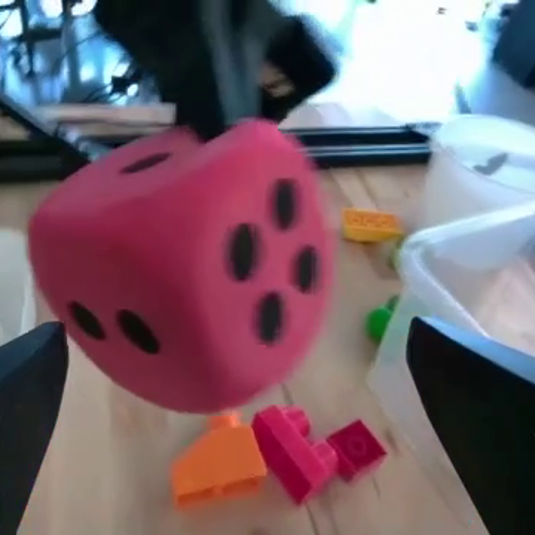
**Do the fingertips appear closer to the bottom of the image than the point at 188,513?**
No.

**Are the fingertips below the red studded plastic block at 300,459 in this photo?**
No.

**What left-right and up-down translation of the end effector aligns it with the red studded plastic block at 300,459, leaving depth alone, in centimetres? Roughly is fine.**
5 cm right and 18 cm down should do it.

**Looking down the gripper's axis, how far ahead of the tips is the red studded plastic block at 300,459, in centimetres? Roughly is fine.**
About 17 cm, forward only.

